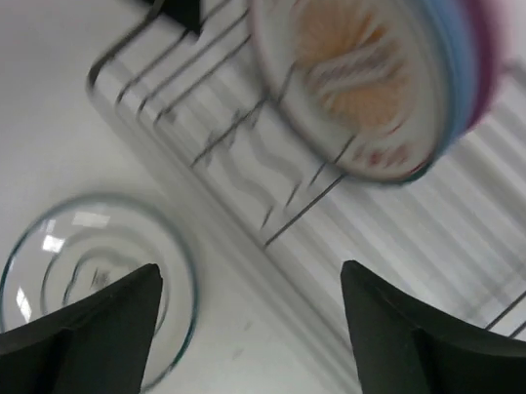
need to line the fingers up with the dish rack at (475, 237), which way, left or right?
right

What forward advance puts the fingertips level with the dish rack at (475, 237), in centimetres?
14.5

